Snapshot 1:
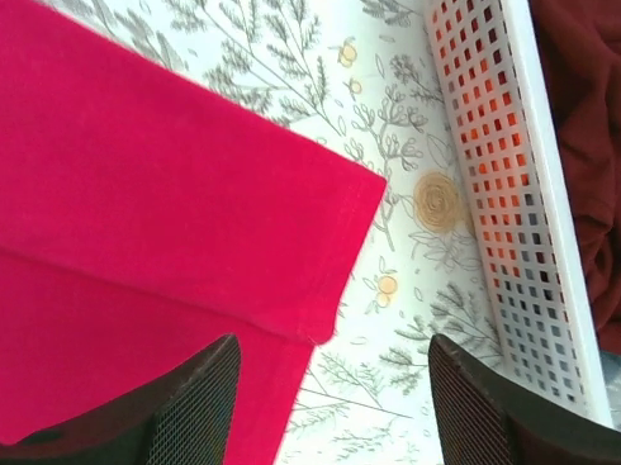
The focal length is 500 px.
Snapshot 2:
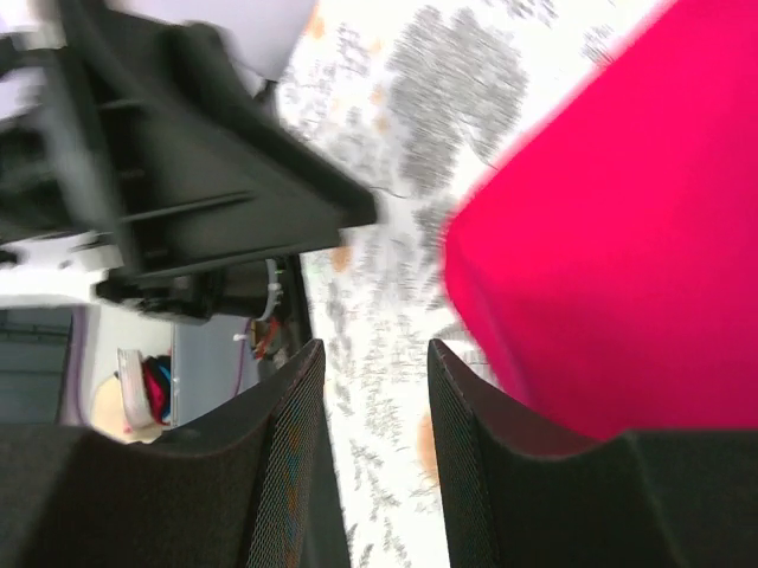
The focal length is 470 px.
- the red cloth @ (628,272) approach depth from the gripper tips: 1.4 cm
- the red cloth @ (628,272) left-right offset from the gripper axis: 7.7 cm right
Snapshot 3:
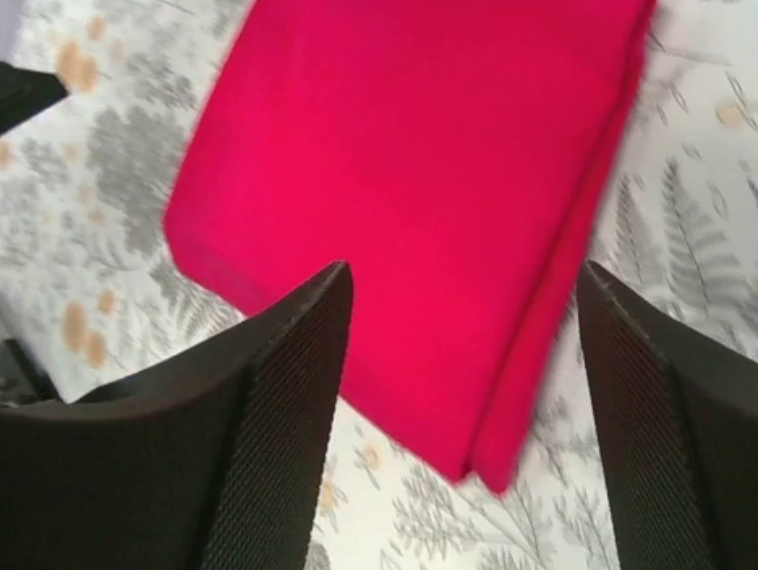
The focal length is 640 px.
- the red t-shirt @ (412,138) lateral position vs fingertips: 2.5 cm left
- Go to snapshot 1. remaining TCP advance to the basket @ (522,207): 12.0 cm
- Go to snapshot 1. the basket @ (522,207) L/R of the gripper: Right
